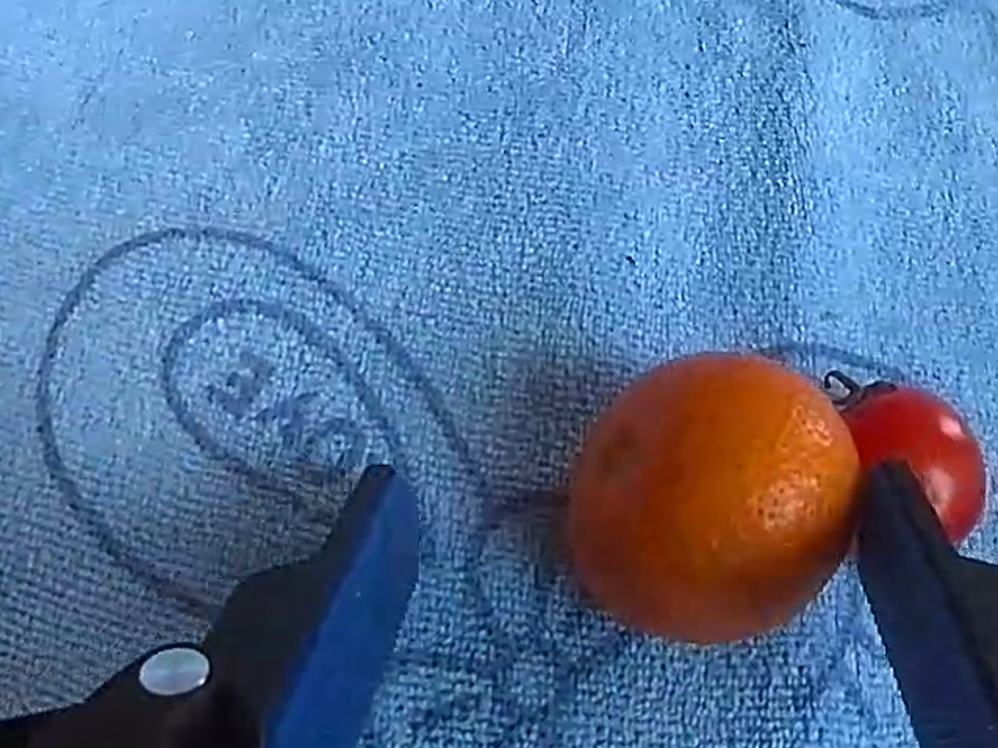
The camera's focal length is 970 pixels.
the red tomato at (893,420) to the orange at (710,490) straight line = 4 cm
more distant: the red tomato at (893,420) or the orange at (710,490) = the red tomato
estimated width of the orange at (710,490) = 3 cm
